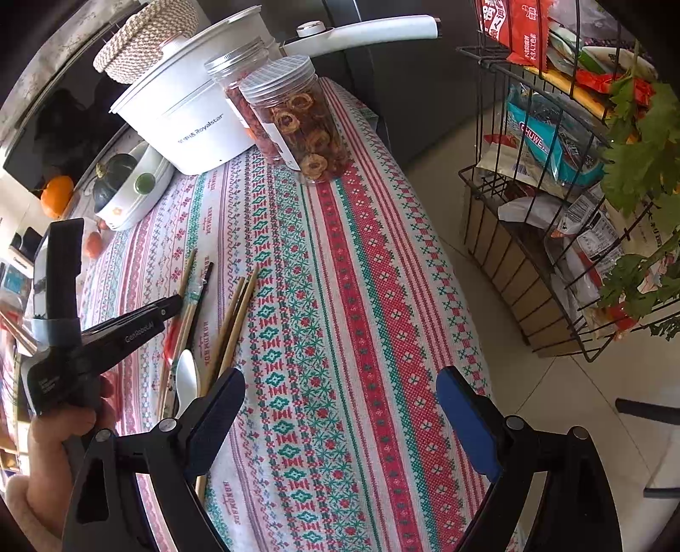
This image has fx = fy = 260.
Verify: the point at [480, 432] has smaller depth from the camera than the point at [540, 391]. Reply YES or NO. YES
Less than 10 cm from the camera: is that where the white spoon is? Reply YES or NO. NO
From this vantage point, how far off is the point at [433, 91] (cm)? 41.3 cm
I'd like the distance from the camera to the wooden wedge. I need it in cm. I don't see the wooden wedge anywhere in the frame.
